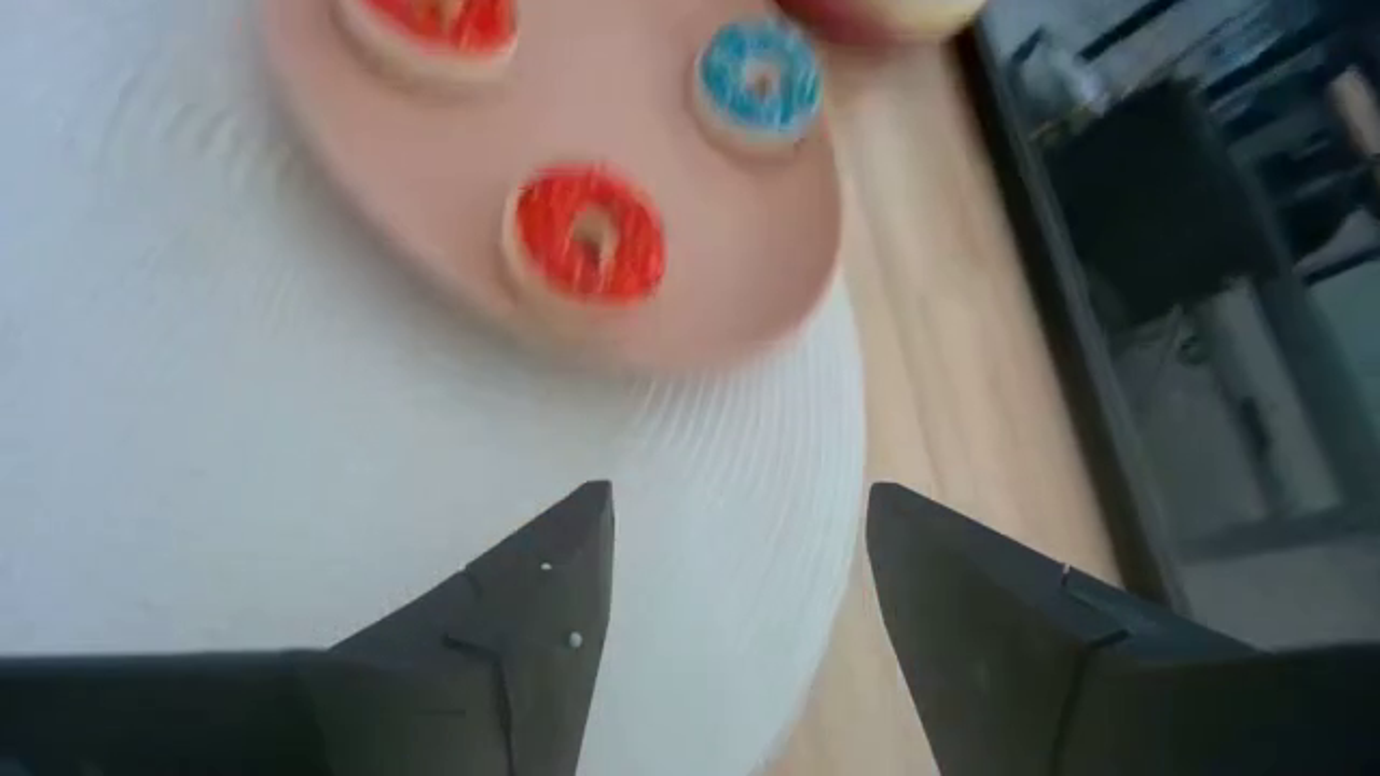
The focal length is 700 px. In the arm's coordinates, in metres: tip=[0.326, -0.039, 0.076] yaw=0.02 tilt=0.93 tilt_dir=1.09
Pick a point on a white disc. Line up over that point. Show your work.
White disc: at (285, 438)
Where the gripper would land: (537, 588)
Offset right in the image ~ -0.062 m
Offset up in the image ~ 0.026 m
Image right, in the arm's axes = (cos(yaw), sin(yaw)) = (cos(0.02), sin(0.02)) = (1.000, 0.020)
Image up, in the arm's axes = (-sin(yaw), cos(yaw)) = (-0.020, 1.000)
Move = offset right * image right + offset up * image up = -0.062 * (1.000, 0.020) + 0.026 * (-0.020, 1.000) = (-0.063, 0.025) m
Goal = tip + move = (0.326, -0.039) + (-0.063, 0.025) = (0.263, -0.014) m
Distance to move = sqrt((-0.063)**2 + 0.025**2) = 0.068 m
Lined up already (within 0.02 m)? 0.068 >= 0.02, so no
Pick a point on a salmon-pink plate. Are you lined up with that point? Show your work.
Salmon-pink plate: at (428, 154)
Where the gripper would land: (537, 588)
Offset right in the image ~ -0.046 m
Offset up in the image ~ 0.111 m
Image right, in the arm's axes = (cos(yaw), sin(yaw)) = (cos(0.02), sin(0.02)) = (1.000, 0.020)
Image up, in the arm's axes = (-sin(yaw), cos(yaw)) = (-0.020, 1.000)
Move = offset right * image right + offset up * image up = -0.046 * (1.000, 0.020) + 0.111 * (-0.020, 1.000) = (-0.048, 0.110) m
Goal = tip + move = (0.326, -0.039) + (-0.048, 0.110) = (0.278, 0.071) m
Distance to move = sqrt((-0.048)**2 + 0.110**2) = 0.120 m
Lined up (within 0.02 m)? 0.120 >= 0.02, so no
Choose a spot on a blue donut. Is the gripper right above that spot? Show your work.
Blue donut: at (764, 44)
Where the gripper would land: (537, 588)
Offset right in the image ~ 0.056 m
Offset up in the image ~ 0.195 m
Image right, in the arm's axes = (cos(yaw), sin(yaw)) = (cos(0.02), sin(0.02)) = (1.000, 0.020)
Image up, in the arm's axes = (-sin(yaw), cos(yaw)) = (-0.020, 1.000)
Move = offset right * image right + offset up * image up = 0.056 * (1.000, 0.020) + 0.195 * (-0.020, 1.000) = (0.052, 0.196) m
Goal = tip + move = (0.326, -0.039) + (0.052, 0.196) = (0.378, 0.157) m
Distance to move = sqrt(0.052**2 + 0.196**2) = 0.203 m
Lined up (within 0.02 m)? 0.203 >= 0.02, so no
